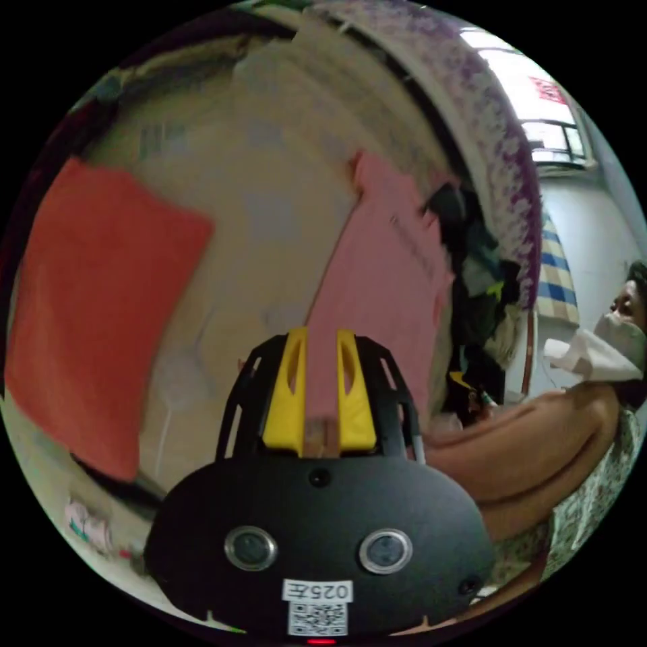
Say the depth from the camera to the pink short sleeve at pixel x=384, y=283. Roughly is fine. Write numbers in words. forty-five centimetres
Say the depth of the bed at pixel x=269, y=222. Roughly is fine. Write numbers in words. twenty-six centimetres
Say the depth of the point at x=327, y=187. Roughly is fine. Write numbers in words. thirty-two centimetres
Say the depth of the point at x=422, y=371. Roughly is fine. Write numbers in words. seventy centimetres
